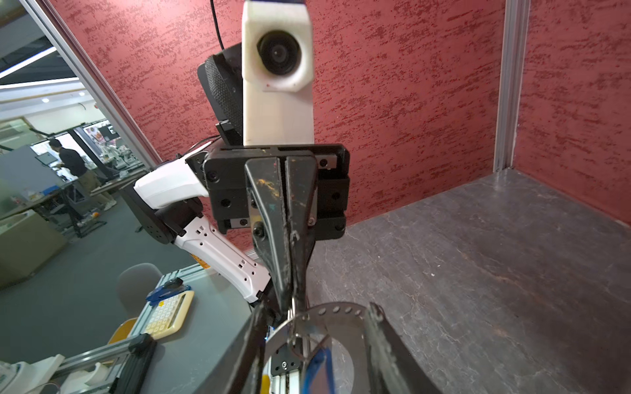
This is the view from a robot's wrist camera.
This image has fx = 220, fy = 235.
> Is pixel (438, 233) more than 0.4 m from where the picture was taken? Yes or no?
yes
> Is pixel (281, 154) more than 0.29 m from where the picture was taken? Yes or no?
no
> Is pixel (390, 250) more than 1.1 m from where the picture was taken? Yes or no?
no
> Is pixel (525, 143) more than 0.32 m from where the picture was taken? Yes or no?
yes
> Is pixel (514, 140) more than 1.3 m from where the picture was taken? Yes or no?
no
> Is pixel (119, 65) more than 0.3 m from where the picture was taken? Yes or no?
yes
